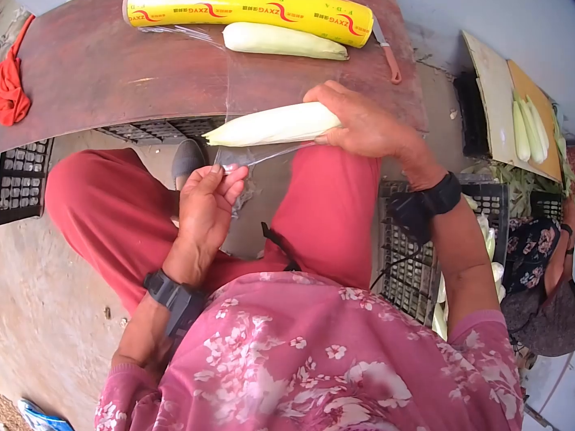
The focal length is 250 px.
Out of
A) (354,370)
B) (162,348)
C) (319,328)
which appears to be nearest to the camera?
(354,370)

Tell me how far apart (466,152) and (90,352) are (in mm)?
1682

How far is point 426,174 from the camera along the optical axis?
24.3 cm

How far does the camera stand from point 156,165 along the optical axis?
595 mm

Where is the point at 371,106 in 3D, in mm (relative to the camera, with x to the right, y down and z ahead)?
(94, -118, 243)

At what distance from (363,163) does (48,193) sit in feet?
1.371

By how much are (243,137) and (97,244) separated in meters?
0.227

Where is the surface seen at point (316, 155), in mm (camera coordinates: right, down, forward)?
(42, -87, 351)

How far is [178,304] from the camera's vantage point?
0.250 metres

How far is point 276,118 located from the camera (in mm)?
307

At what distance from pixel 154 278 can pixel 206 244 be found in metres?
0.083

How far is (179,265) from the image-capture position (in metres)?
0.282

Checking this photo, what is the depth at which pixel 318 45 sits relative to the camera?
1.114ft

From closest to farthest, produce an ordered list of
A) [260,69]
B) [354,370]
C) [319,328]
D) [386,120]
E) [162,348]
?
[354,370] < [319,328] < [386,120] < [162,348] < [260,69]

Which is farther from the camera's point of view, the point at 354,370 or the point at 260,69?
the point at 260,69

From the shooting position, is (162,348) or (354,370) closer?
(354,370)

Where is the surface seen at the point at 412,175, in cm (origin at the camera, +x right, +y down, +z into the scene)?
(14.9, -4.7, 26.7)

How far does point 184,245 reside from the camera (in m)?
0.284

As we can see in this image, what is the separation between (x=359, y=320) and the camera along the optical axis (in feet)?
0.757

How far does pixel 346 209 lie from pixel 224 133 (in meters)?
0.200

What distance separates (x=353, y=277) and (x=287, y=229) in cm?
13.4

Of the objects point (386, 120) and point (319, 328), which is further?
point (386, 120)

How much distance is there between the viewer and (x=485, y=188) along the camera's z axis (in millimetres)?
617
